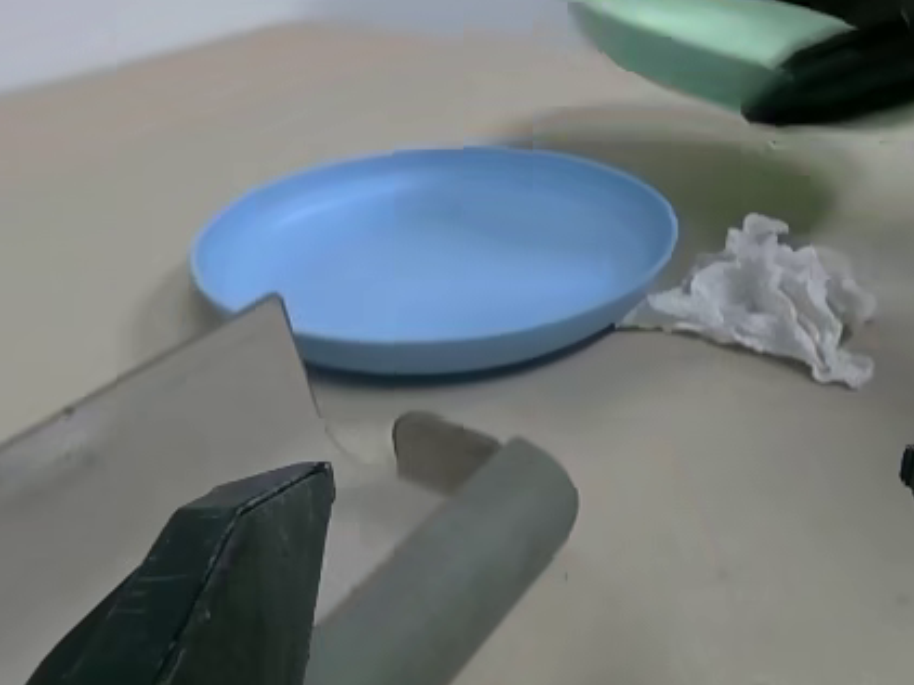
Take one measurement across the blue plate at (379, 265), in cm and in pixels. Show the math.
Actual span ≈ 17.9 cm
Edges: (193, 276), (671, 248)
Span in pixels = √((671 - 193)² + (276 - 248)²) = 479 px
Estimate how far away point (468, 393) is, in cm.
27.8
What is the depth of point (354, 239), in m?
0.377
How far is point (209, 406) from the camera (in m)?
0.193
